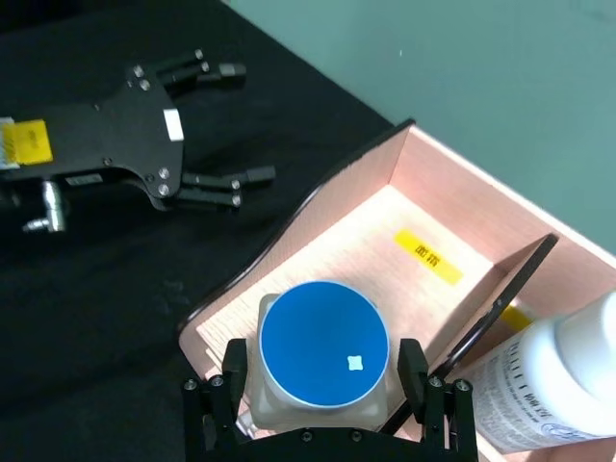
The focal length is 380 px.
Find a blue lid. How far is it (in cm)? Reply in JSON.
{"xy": [323, 346], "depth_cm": 15.4}
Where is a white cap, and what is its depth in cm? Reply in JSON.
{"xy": [587, 332], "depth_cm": 12.3}
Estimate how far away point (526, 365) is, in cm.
14.4
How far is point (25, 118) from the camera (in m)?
0.21
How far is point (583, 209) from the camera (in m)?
0.35
